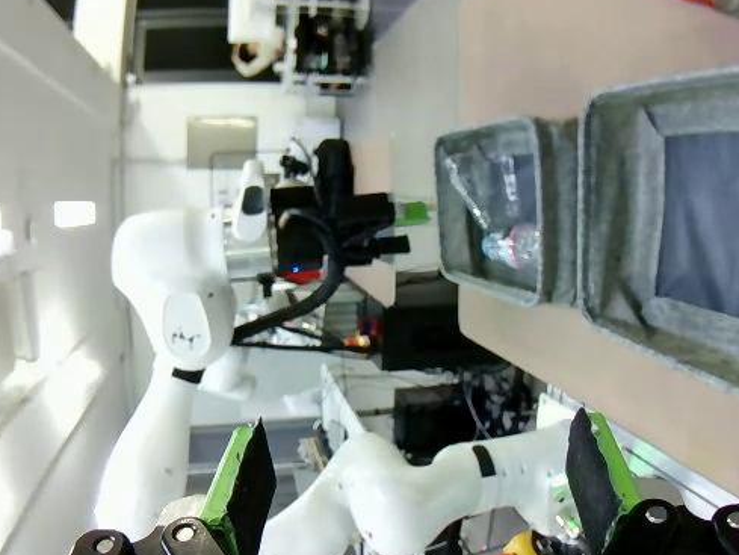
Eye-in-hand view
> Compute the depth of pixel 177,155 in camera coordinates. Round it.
5.3 meters
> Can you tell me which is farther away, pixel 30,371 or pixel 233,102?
Pixel 233,102
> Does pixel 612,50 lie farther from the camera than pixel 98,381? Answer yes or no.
No
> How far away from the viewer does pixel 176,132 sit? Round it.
5.3 meters
